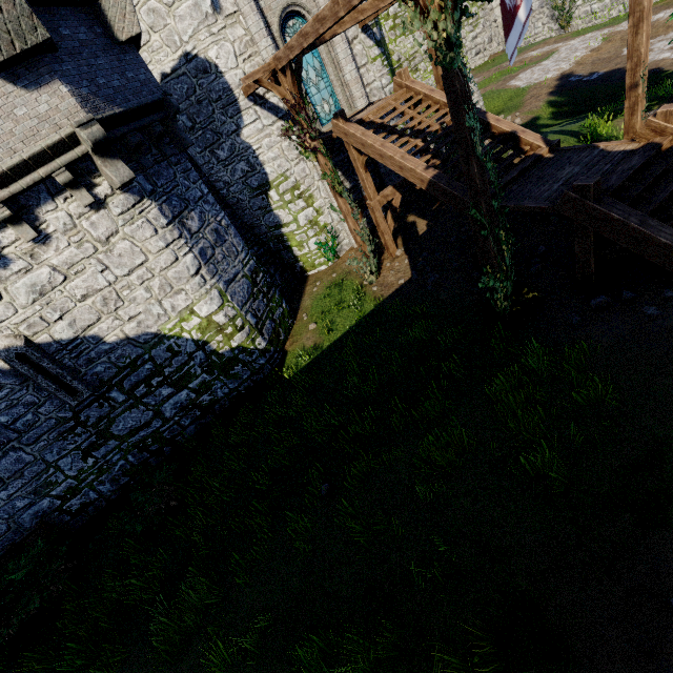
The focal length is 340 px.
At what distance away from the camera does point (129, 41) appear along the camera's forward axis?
347 inches

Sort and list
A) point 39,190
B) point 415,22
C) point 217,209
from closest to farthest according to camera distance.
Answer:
point 415,22 < point 39,190 < point 217,209

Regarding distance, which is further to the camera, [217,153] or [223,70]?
[217,153]

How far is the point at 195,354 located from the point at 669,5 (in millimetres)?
31687

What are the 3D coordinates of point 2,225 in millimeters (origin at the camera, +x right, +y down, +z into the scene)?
(-7693, -2556, 7754)

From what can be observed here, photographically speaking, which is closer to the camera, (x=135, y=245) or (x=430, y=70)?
(x=135, y=245)

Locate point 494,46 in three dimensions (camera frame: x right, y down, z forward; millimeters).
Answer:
(13926, -25492, 29609)

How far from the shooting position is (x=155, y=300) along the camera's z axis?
9.84m

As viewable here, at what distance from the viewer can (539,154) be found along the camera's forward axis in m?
9.58

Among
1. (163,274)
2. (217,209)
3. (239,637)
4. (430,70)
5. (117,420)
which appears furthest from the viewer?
(430,70)

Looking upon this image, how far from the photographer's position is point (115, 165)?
8.12 meters

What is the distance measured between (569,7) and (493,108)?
13493 millimetres

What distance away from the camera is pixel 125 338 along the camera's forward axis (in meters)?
9.80

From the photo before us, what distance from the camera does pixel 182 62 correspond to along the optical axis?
12023 mm

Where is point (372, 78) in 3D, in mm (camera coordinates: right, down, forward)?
(1588, -11298, 14727)

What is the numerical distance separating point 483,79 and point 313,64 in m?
18.6

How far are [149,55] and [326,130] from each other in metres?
6.79

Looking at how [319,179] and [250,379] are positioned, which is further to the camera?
[319,179]

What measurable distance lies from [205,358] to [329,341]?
4.27m

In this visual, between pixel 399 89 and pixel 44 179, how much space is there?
11.6 metres

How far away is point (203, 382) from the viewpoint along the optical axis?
1142 cm

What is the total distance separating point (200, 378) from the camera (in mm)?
11312

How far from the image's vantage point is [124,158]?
870 centimetres
